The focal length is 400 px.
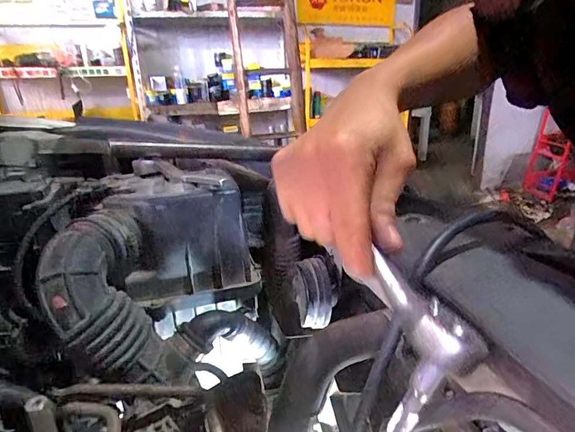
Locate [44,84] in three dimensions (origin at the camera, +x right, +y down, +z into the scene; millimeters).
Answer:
(-1364, -739, 2242)

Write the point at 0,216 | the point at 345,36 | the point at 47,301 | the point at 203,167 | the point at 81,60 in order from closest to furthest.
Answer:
the point at 47,301
the point at 0,216
the point at 203,167
the point at 81,60
the point at 345,36

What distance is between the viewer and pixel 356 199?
0.233 metres

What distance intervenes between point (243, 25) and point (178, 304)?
1798 millimetres

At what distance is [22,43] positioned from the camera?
2095mm

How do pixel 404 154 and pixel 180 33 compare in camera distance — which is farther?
pixel 180 33

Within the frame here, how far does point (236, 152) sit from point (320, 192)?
0.434 metres

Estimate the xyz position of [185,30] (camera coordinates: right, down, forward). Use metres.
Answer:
(-0.552, -1.007, 2.168)

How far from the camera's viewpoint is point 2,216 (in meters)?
0.442

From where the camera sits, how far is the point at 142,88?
7.726 feet

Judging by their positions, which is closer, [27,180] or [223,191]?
[223,191]

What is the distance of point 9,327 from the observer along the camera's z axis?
42.4cm

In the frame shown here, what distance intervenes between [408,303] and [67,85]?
98.33 inches

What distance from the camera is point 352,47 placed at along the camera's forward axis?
2.370 metres

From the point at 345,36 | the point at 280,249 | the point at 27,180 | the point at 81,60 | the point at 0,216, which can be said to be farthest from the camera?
the point at 345,36

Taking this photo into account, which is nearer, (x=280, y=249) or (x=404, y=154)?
(x=404, y=154)

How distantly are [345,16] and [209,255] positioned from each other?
235.4cm

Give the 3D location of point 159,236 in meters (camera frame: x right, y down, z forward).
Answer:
(-0.149, 0.024, 0.463)

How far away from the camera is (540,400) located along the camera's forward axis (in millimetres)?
182

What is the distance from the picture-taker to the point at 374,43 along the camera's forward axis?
249.7cm

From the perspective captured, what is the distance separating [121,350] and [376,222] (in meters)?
0.283

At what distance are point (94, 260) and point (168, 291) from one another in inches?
4.45

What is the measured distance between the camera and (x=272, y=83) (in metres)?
2.392
